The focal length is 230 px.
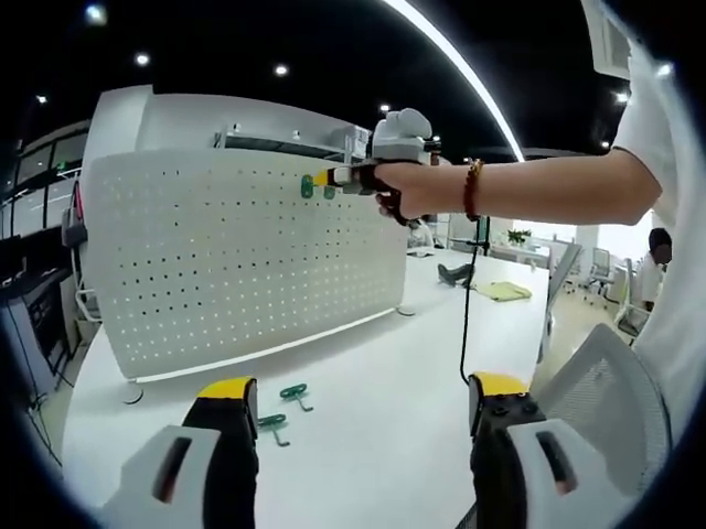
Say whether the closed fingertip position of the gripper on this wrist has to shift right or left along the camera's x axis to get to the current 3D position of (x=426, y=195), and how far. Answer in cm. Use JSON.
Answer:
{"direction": "right", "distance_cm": 7.7}

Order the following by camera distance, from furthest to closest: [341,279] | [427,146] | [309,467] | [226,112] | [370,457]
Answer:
1. [226,112]
2. [341,279]
3. [427,146]
4. [370,457]
5. [309,467]

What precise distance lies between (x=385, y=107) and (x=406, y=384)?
3.989m

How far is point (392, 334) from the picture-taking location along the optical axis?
1.732ft

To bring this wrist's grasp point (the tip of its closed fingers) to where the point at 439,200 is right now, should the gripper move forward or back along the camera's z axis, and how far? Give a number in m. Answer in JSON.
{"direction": "forward", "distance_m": 0.107}

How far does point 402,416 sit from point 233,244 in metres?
0.366

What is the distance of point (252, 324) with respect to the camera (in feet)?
1.259

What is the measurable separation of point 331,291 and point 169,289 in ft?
1.065

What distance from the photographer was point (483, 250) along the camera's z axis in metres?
2.032

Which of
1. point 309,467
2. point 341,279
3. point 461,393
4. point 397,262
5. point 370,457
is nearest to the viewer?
point 309,467

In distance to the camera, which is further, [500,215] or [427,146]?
[427,146]

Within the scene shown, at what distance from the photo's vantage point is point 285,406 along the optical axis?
0.940 ft

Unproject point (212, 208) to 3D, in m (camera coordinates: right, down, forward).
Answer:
(-0.225, -0.094, 0.299)

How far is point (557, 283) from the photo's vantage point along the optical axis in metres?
0.789

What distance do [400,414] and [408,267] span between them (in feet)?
3.270

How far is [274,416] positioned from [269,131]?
3.066 m

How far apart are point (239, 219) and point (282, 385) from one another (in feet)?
0.904

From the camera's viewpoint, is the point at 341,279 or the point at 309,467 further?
the point at 341,279

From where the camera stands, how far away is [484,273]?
1.161 m

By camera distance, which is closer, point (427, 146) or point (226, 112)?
point (427, 146)

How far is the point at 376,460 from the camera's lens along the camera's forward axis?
207 millimetres

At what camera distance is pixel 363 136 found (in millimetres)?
2886

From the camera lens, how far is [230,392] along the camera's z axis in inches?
3.23

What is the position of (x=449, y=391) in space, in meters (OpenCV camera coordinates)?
(0.148, 0.200, 0.326)

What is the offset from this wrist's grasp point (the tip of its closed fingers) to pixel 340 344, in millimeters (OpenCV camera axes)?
(-37, 106, 350)

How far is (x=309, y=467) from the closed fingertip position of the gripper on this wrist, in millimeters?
193

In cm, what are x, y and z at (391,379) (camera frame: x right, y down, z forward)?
(5.4, 18.7, 36.4)
